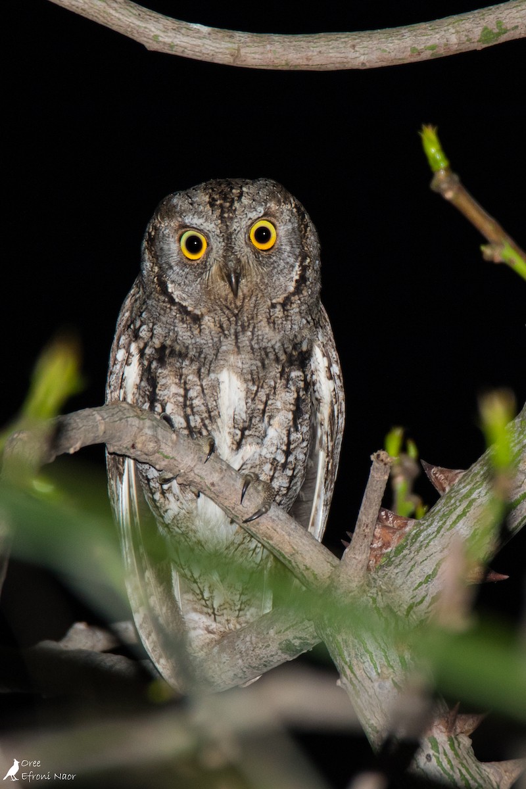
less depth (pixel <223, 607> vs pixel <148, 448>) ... pixel <148, 448>
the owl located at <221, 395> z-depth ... 40.3 centimetres
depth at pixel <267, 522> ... 30.2 centimetres
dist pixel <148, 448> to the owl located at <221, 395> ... 11.5 centimetres
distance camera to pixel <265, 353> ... 41.0 centimetres
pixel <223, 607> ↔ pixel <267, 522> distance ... 15.7 centimetres
